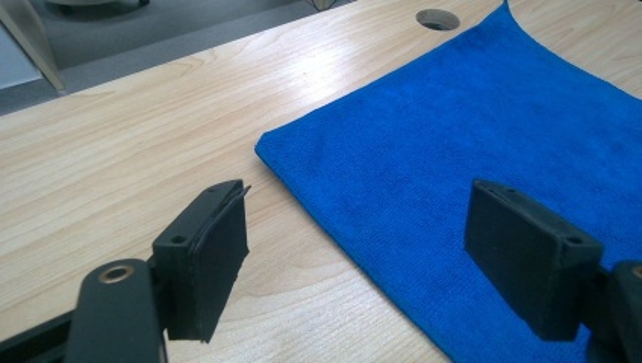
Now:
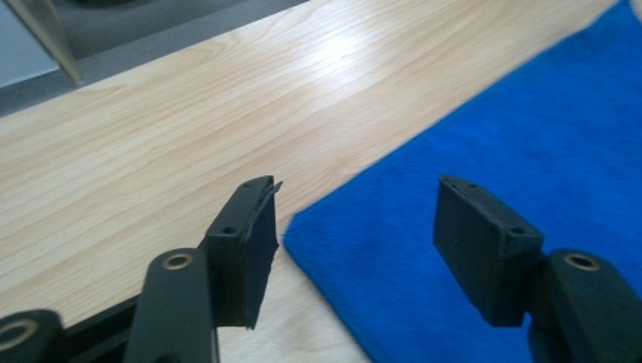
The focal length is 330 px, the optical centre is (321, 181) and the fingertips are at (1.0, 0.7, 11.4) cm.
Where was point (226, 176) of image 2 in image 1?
[199, 166]
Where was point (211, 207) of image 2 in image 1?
[184, 191]
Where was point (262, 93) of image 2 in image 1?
[234, 100]
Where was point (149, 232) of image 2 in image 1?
[132, 208]
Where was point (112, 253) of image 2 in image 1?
[100, 224]
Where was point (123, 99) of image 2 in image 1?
[113, 102]
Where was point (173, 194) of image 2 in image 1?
[153, 179]
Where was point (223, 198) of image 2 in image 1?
[195, 183]
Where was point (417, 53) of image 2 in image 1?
[365, 72]
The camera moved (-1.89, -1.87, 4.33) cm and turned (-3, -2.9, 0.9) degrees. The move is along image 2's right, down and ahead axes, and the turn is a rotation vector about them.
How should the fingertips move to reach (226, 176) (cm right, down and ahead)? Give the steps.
Match in image 1: (199, 166)
Lens distortion: small
With the camera's turn undone = (199, 166) rotated by (3, 2.9, -0.9) degrees = (217, 151)
Disparity in y = 151 − 176 = -25 px
Pixels from centre = 151 − 181 = -30 px
Depth = (focal length × move down − pixels from centre × move ahead) ÷ disparity = (330 × (-1.87) − (-30) × 4.33) ÷ (-25) = (-617.1 − (-129.9)) ÷ (-25) = -487.2 ÷ (-25) = 19.5 cm
Right of the camera = (x − centre x) × depth ÷ focal length = (226 − 321) × 19.5 ÷ 330 = -5.6 cm
Down from the camera = (y − centre y) × depth ÷ focal length = (176 − 181) × 19.5 ÷ 330 = -0.3 cm
From the fingertips = (right, down, depth) − fingertips = (-5.6, -0.3, 19.5) − (1.0, 0.7, 11.4) = (-6.6, -1.0, 8.1) cm
Would closing now pinch that exact spot? no
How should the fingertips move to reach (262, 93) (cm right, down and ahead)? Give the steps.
Match in image 1: (234, 100)
Lens distortion: small
With the camera's turn undone = (234, 100) rotated by (3, 2.9, -0.9) degrees = (249, 84)
Disparity in x = 249 − 262 = -13 px
Pixels from centre = 249 − 321 = -72 px
Depth = (focal length × move right − pixels from centre × move ahead) ÷ disparity = (330 × (-1.89) − (-72) × 4.33) ÷ (-13) = (-623.7 − (-311.76)) ÷ (-13) = -311.94 ÷ (-13) = 24.0 cm
Right of the camera = (x − centre x) × depth ÷ focal length = (262 − 321) × 24.0 ÷ 330 = -4.3 cm
Down from the camera = (y − centre y) × depth ÷ focal length = (93 − 181) × 24.0 ÷ 330 = -6.4 cm
From the fingertips = (right, down, depth) − fingertips = (-4.3, -6.4, 24.0) − (1.0, 0.7, 11.4) = (-5.3, -7.1, 12.6) cm
Would closing now pinch that exact spot? no
